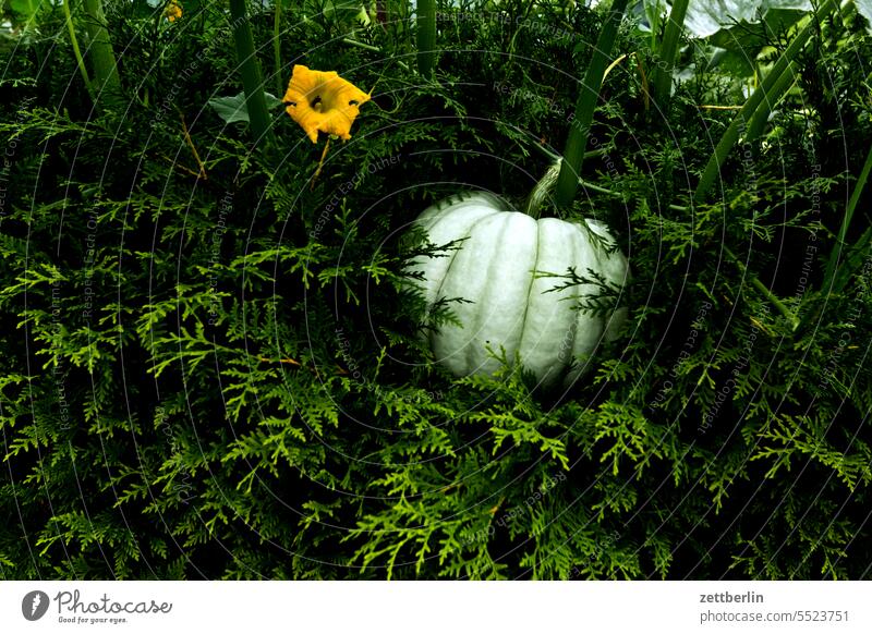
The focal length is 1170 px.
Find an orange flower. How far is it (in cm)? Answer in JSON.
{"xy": [323, 102], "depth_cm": 144.3}
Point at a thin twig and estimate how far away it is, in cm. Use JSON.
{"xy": [193, 148], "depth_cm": 146.6}
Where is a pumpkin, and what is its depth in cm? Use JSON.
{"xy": [516, 288], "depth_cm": 147.6}
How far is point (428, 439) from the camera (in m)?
1.434
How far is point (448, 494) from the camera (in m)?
1.428
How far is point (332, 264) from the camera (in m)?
1.467
